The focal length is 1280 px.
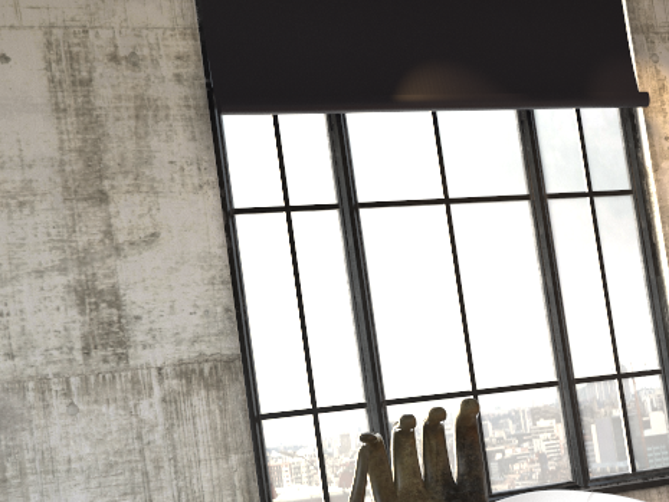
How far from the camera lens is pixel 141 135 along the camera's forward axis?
6.29 m

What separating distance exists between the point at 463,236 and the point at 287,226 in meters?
0.98

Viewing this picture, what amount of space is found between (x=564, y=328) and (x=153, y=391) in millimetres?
2290

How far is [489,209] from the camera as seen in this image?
6.93 m

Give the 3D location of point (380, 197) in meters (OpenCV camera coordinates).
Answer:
(0.24, -0.28, 6.74)

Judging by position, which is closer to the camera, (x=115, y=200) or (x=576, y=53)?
(x=115, y=200)

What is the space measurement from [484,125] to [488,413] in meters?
1.58

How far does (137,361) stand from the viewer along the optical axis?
19.8 ft

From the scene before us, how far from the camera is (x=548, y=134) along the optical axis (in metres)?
7.14

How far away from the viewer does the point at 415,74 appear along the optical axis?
22.3 feet

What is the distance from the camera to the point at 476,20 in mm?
7009

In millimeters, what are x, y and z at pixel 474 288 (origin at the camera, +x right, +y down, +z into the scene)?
(745, 199, 6788)

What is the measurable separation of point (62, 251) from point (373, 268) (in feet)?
5.17

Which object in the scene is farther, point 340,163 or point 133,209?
point 340,163

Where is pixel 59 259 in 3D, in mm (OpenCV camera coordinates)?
(-1267, 46, 6032)

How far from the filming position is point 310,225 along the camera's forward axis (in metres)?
6.58

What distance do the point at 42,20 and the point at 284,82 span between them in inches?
46.6

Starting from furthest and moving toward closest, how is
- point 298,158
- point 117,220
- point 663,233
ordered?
1. point 663,233
2. point 298,158
3. point 117,220

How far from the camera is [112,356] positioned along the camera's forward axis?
6006 mm

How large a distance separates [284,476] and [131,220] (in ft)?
4.71

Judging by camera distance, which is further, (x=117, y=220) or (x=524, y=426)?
(x=524, y=426)

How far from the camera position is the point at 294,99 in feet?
21.2

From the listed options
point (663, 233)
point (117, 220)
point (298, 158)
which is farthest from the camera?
point (663, 233)
